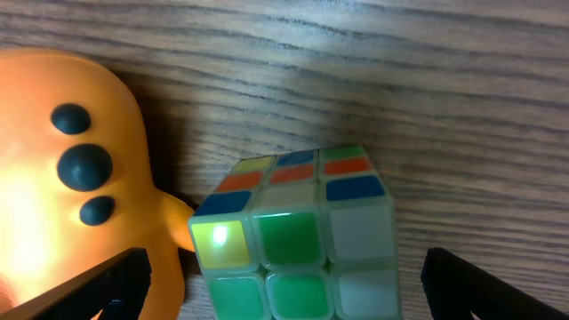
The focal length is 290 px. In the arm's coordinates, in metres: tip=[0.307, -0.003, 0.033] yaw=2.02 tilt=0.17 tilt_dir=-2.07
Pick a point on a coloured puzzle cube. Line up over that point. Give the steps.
Coloured puzzle cube: pixel (293, 229)
Where the gripper would land: (281, 264)
Error right in the image ≈ 0.005 m
Error up in the image ≈ 0.021 m
Image right, in the arm's axes = (cos(yaw), sin(yaw)) = (cos(2.02), sin(2.02)) = (-0.434, 0.901)
Image up, in the arm's axes = (-sin(yaw), cos(yaw)) = (-0.901, -0.434)
Move = error right × image right + error up × image up = 0.005 × (-0.434, 0.901) + 0.021 × (-0.901, -0.434) = (-0.021, -0.005) m
New position = tip + move = (0.307, -0.003) + (-0.021, -0.005) = (0.286, -0.008) m
Length of the move = √((-0.021)² + (-0.005)²) = 0.022 m
Lined up to begin with (within 0.02 m)? 0.022 ≥ 0.02, so no
